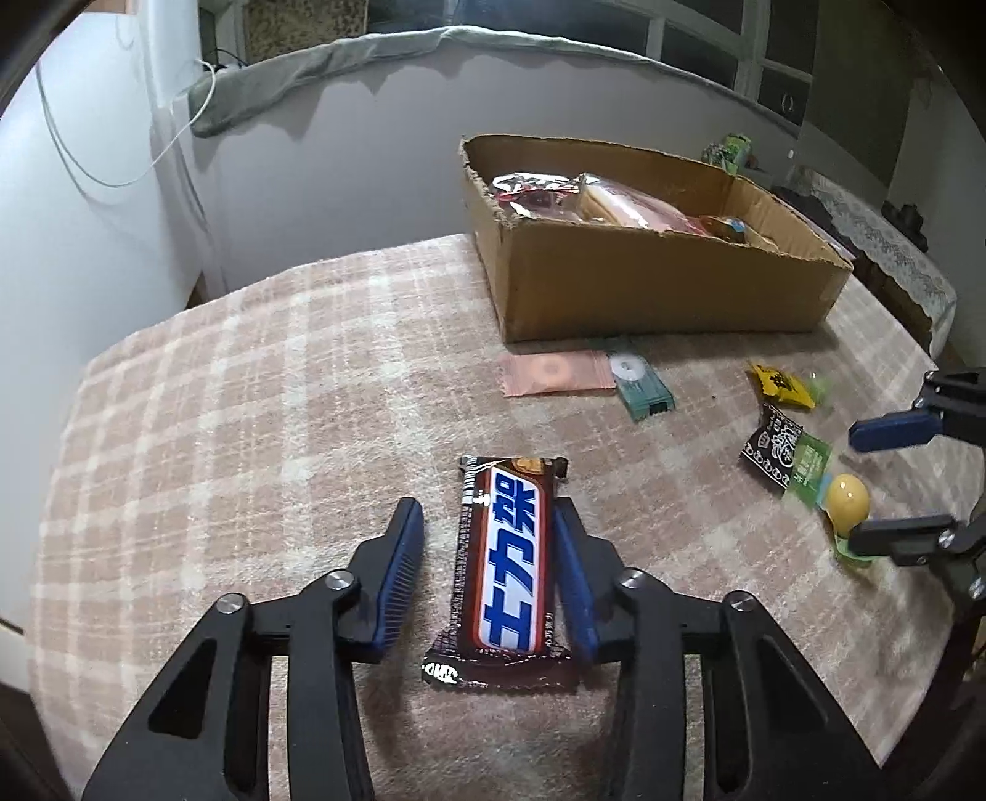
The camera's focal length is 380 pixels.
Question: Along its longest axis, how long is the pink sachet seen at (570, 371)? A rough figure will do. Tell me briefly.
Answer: That's around 5 centimetres.

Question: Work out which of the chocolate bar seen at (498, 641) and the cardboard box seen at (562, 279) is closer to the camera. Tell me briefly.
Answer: Should be the chocolate bar.

